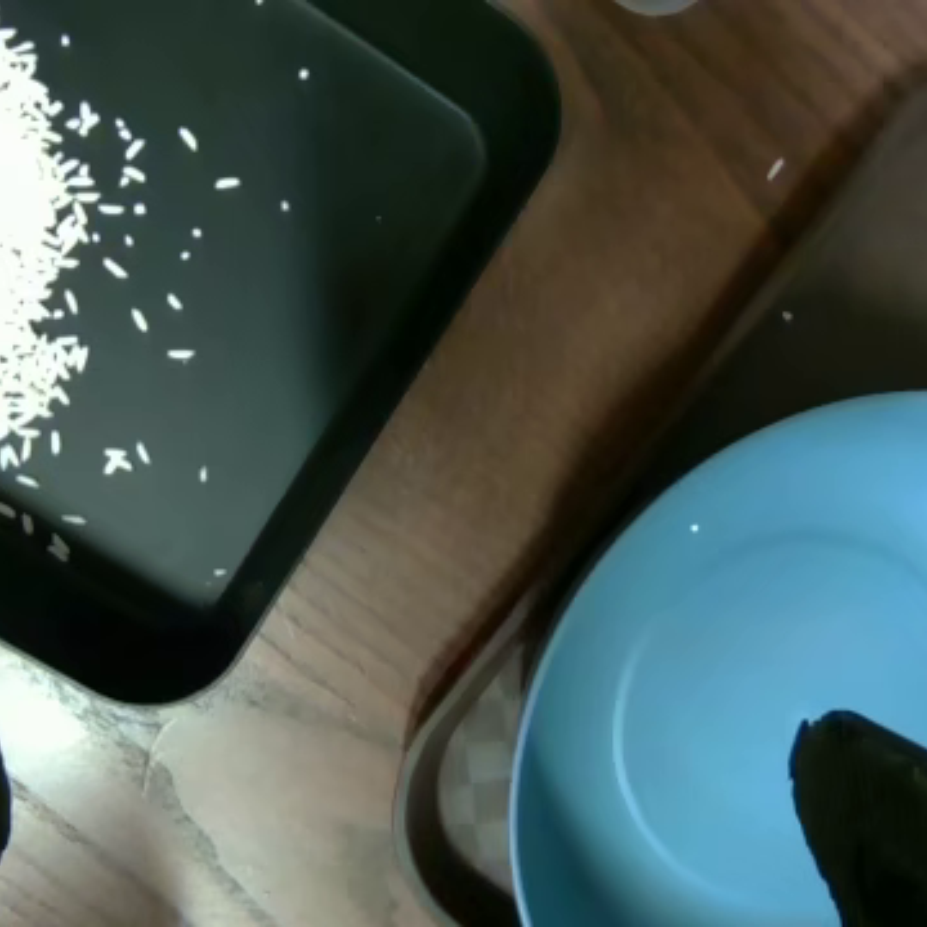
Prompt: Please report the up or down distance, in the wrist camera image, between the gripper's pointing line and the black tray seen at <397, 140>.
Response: up: 5.2 cm

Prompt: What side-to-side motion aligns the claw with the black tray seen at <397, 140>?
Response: right: 0.1 cm

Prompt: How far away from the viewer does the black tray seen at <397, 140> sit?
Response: about 22.8 cm

